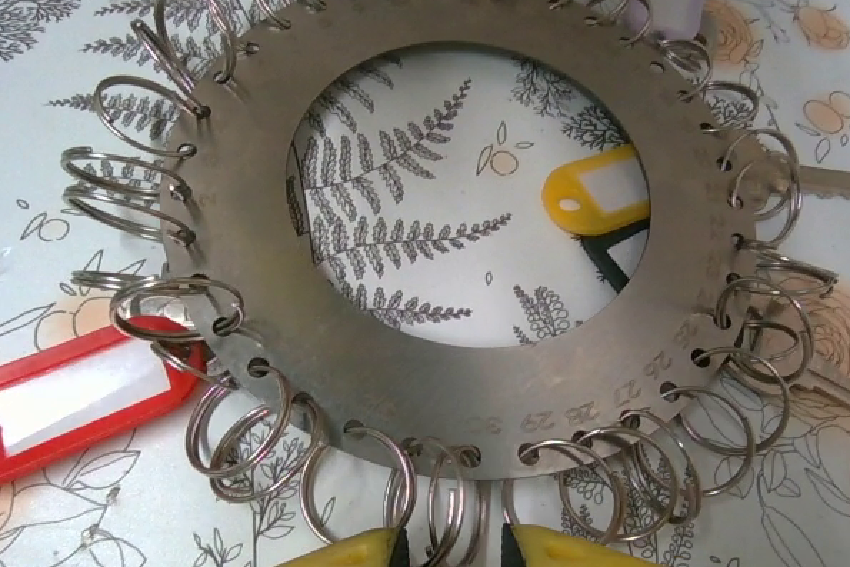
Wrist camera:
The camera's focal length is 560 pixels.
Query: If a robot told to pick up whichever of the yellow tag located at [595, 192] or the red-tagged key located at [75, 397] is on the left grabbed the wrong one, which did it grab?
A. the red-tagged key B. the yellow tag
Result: B
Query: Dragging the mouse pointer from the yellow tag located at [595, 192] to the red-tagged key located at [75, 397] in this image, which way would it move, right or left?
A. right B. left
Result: B
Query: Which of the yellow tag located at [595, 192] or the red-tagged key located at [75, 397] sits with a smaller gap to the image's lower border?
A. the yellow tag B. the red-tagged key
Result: B
